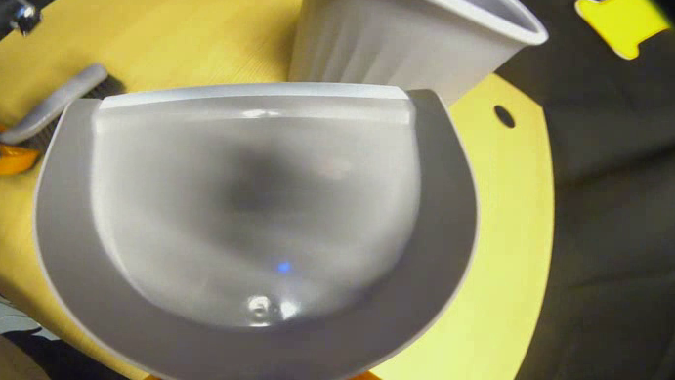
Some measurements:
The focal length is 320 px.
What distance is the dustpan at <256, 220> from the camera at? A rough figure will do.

about 15 centimetres

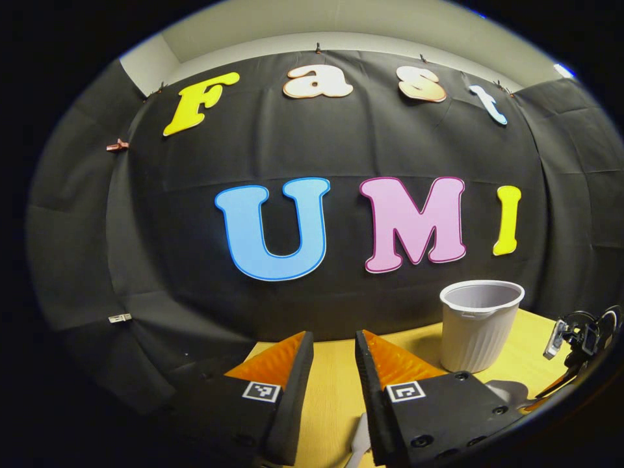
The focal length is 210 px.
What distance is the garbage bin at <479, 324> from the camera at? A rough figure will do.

about 30 centimetres

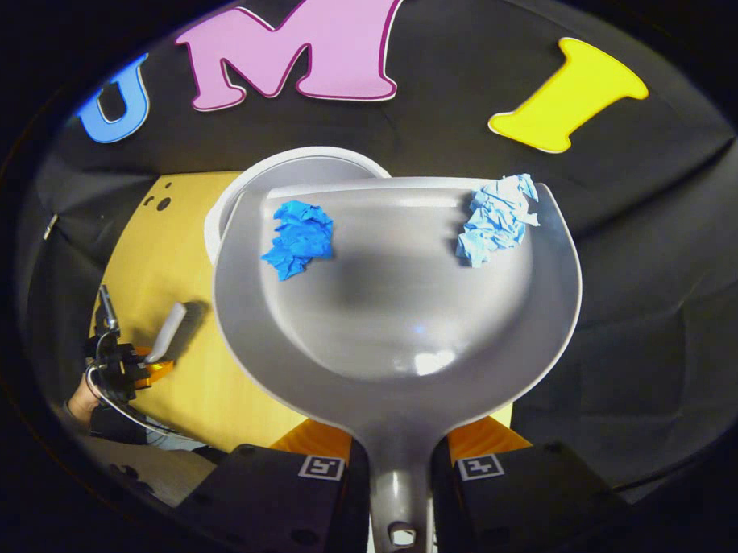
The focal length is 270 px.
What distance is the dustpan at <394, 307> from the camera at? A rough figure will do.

about 15 centimetres

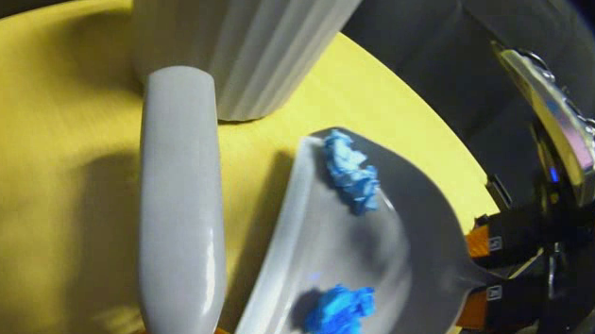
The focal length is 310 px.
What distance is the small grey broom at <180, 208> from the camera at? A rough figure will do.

about 11 centimetres

